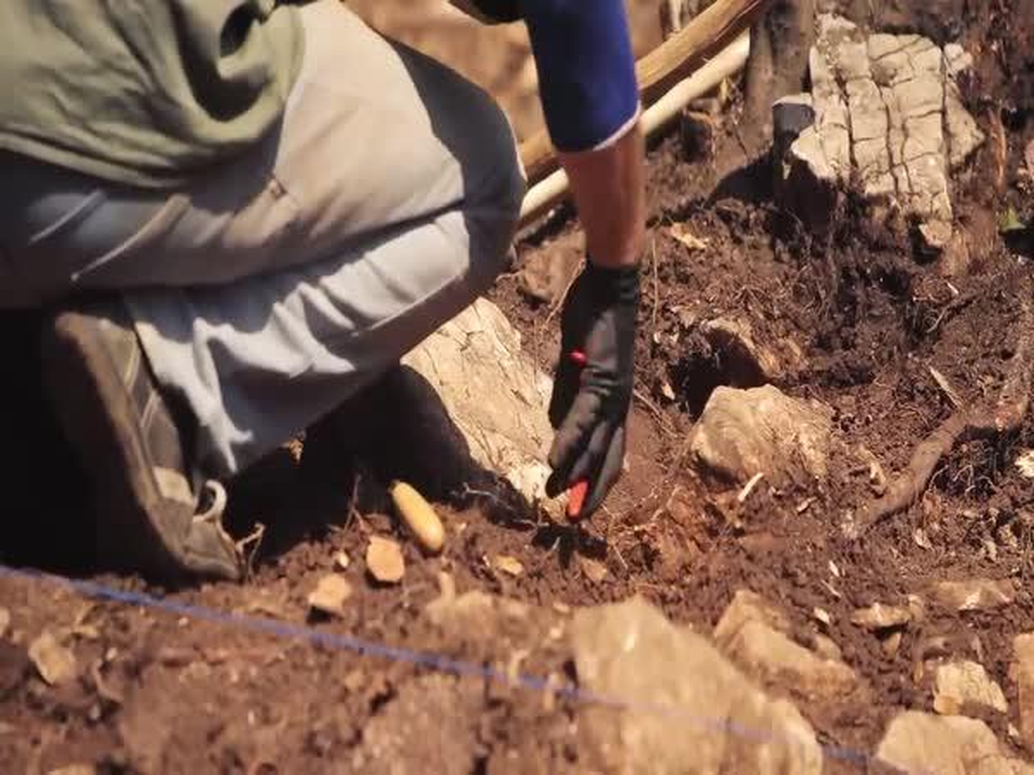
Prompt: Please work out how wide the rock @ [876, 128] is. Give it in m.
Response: 0.210

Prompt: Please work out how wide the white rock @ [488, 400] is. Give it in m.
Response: 0.124

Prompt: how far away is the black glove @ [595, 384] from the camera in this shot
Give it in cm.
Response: 148.6

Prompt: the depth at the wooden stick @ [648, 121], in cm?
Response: 203.2

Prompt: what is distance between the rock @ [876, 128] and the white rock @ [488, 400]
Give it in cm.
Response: 51.5

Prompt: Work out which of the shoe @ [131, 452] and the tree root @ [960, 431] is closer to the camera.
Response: shoe

